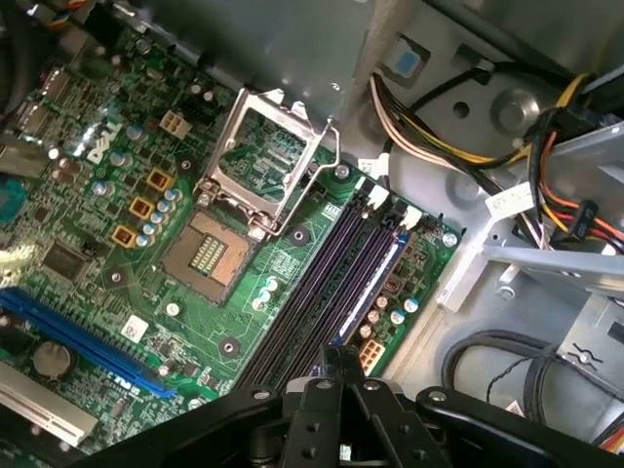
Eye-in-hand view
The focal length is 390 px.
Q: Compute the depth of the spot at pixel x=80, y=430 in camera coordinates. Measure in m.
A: Approximately 0.203 m
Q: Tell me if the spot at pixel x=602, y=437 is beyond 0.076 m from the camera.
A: Yes
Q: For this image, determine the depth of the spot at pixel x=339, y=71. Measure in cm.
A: Approximately 13.5 cm
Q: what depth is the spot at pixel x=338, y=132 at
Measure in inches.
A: Approximately 8.0 in
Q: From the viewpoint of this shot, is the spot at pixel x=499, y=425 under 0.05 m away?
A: No
